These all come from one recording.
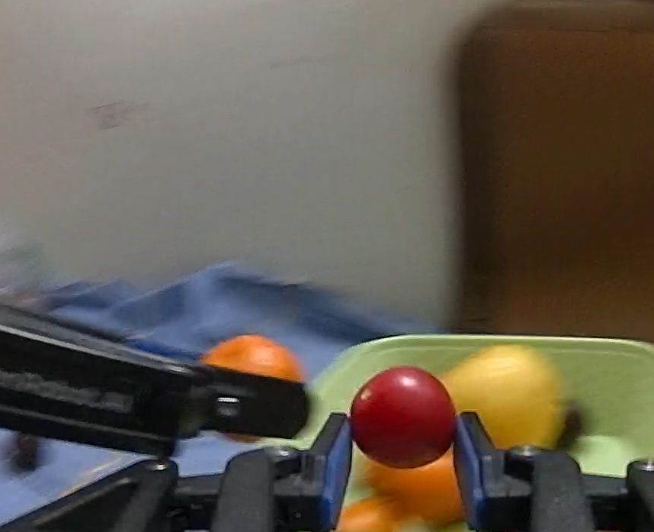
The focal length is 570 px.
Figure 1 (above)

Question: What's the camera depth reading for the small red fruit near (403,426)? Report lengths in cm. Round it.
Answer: 14 centimeters

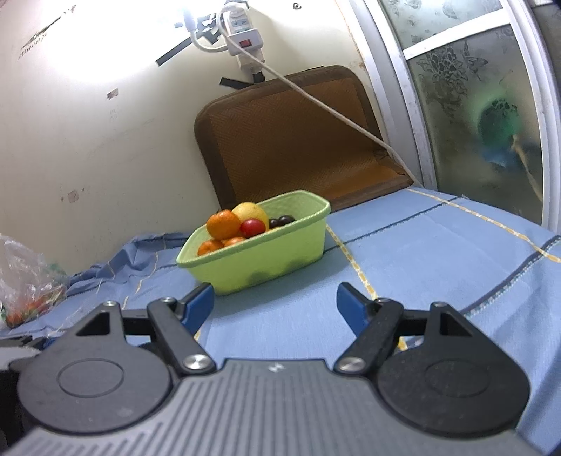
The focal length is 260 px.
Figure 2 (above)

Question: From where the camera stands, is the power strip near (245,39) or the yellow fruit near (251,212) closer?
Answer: The yellow fruit

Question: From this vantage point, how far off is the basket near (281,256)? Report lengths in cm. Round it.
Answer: 26 centimeters

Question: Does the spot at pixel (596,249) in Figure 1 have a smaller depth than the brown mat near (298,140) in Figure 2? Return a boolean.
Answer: True

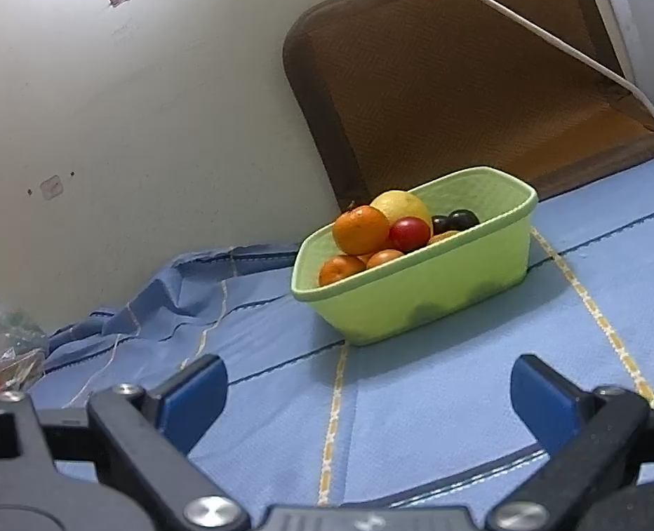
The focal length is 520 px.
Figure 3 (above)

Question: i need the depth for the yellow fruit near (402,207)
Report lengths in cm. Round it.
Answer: 40 centimeters

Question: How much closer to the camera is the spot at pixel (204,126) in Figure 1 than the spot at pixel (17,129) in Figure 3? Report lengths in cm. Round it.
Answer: 9 centimeters

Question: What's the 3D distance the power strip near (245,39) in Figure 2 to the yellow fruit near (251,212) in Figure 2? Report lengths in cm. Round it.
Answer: 35 centimeters

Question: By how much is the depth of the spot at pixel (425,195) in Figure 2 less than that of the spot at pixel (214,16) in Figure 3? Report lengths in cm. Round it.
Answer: 22 centimeters

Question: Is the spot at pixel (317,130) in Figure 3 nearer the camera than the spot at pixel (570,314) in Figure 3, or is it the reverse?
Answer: The spot at pixel (570,314) in Figure 3

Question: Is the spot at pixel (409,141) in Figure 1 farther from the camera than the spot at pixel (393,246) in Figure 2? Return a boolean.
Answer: True

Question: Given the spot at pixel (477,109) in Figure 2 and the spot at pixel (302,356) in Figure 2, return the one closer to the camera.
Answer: The spot at pixel (302,356) in Figure 2

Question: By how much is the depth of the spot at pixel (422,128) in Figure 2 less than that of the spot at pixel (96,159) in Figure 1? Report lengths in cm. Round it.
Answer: 12 centimeters

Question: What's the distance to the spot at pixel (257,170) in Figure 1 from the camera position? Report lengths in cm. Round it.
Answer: 51 centimeters

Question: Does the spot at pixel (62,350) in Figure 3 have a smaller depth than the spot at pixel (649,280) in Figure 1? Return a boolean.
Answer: False

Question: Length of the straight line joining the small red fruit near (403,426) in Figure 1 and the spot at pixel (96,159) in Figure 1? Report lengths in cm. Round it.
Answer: 55 centimeters

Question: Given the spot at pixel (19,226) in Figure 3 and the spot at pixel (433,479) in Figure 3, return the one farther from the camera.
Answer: The spot at pixel (19,226) in Figure 3

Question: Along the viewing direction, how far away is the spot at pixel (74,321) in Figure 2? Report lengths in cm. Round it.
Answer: 32 centimeters

